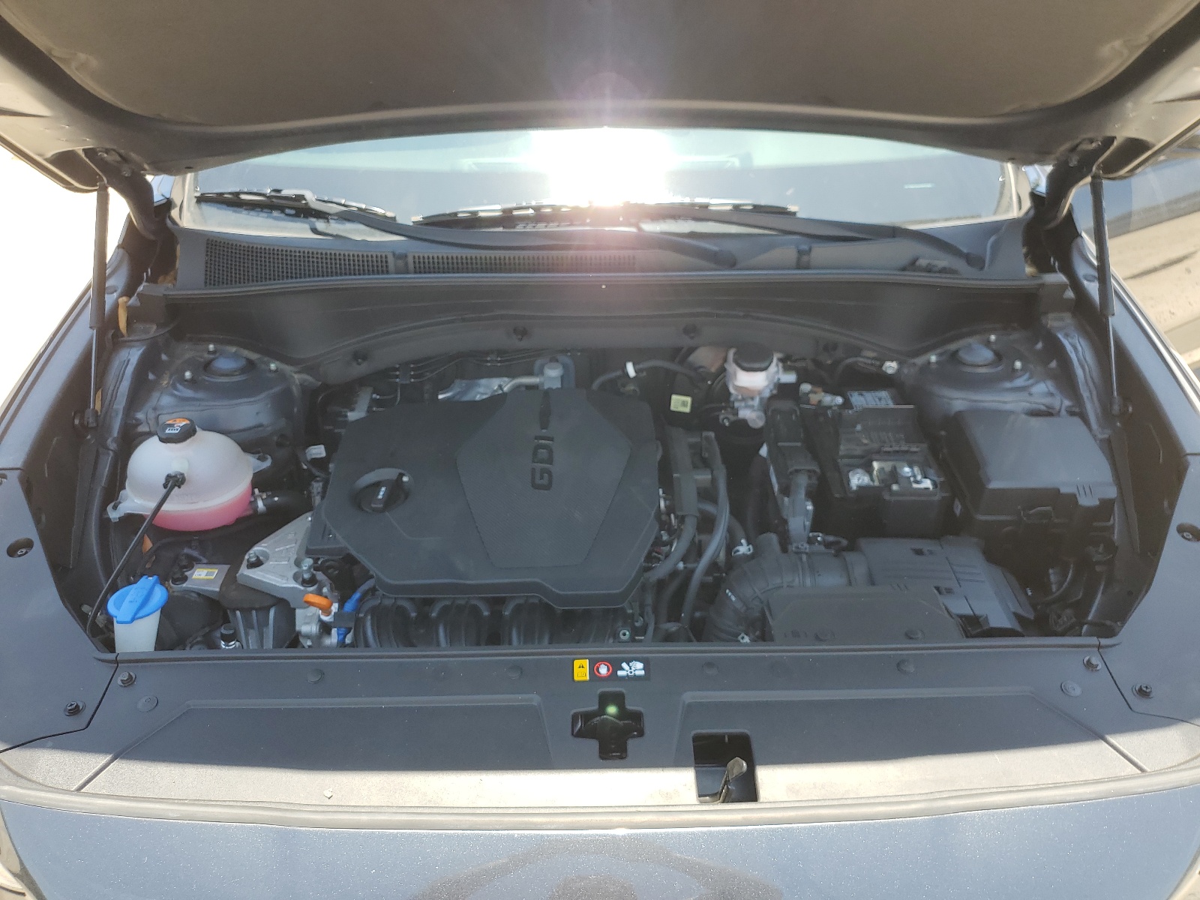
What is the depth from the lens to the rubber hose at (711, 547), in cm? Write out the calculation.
Opposite edges: (724, 466), (686, 629)
Physical size across the line of sight ≈ 21.3 cm
Size in pixels = √((724 − 686)² + (629 − 466)²) = 167 px
Focal length ≈ 900 px
Distance = focal length × physical size ÷ size in pixels = 900 × 21.3 ÷ 167 = 114.8 cm
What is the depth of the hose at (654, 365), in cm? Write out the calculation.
Opposite edges: (591, 384), (703, 377)
Physical size across the line of sight ≈ 16.8 cm
Size in pixels = √((703 − 591)² + (384 − 377)²) = 112 px
Distance = focal length × physical size ÷ size in pixels = 900 × 16.8 ÷ 112 = 135.0 cm
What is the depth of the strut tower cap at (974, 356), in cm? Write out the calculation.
Opposite edges: (954, 356), (998, 356)
Physical size across the line of sight ≈ 6.9 cm
Size in pixels = 998 − 954 = 44 px
Distance = focal length × physical size ÷ size in pixels = 900 × 6.9 ÷ 44 = 141.1 cm
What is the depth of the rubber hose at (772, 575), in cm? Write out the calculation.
Opposite edges: (703, 639), (863, 556)
Physical size across the line of sight ≈ 21.4 cm
Size in pixels = √((863 − 703)² + (639 − 556)²) = 180 px
Distance = focal length × physical size ÷ size in pixels = 900 × 21.4 ÷ 180 = 107.0 cm
